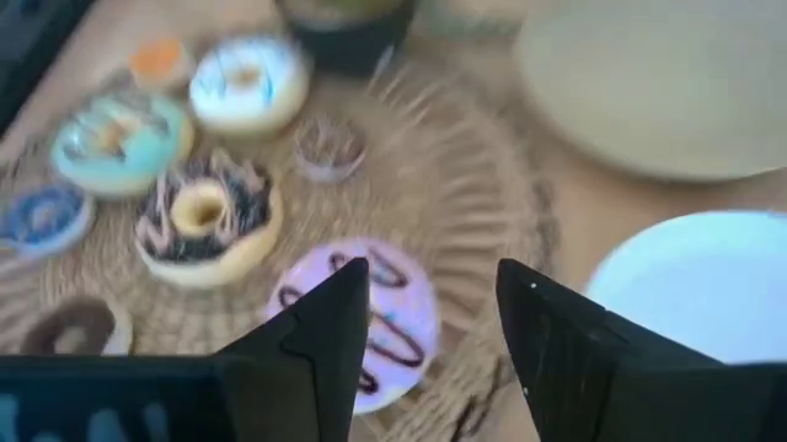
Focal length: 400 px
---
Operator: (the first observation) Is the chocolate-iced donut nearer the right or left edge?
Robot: Left.
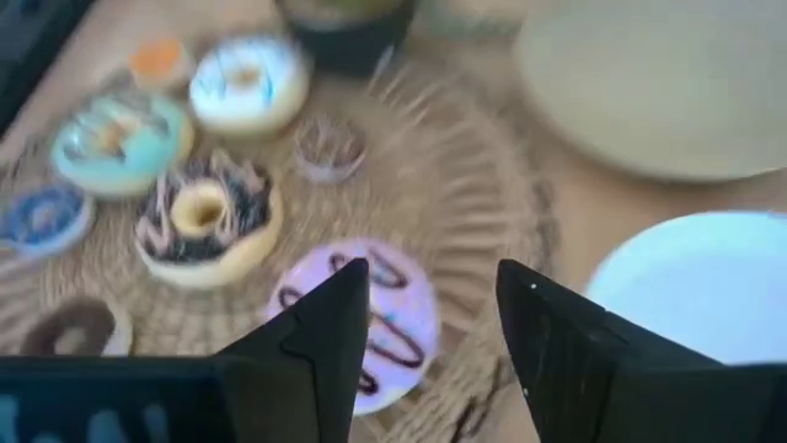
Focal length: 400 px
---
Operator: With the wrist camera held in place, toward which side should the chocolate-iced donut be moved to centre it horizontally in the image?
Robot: Right.
